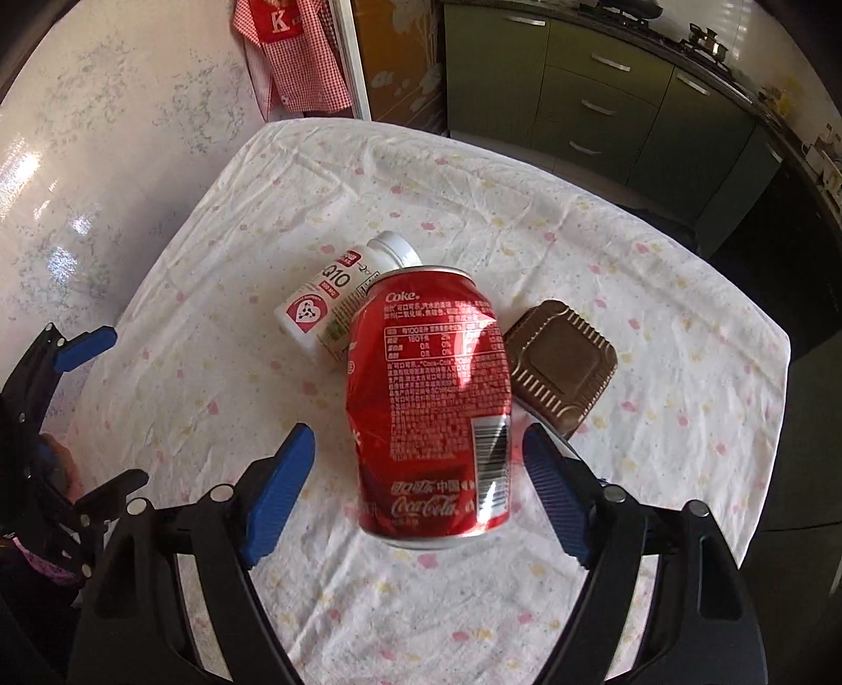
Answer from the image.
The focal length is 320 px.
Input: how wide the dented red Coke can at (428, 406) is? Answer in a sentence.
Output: A grasp on the dented red Coke can at (428, 406) requires a jaw opening of about 65mm.
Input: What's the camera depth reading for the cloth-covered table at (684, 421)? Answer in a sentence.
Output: From the viewpoint of this photo, the cloth-covered table at (684, 421) is 157mm away.
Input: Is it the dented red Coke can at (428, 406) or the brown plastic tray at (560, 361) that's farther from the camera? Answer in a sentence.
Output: Of the dented red Coke can at (428, 406) and the brown plastic tray at (560, 361), the camera is farther from the brown plastic tray.
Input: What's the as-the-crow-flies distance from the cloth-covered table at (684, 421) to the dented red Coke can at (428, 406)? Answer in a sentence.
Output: From the cloth-covered table at (684, 421) to the dented red Coke can at (428, 406) it is 181mm.
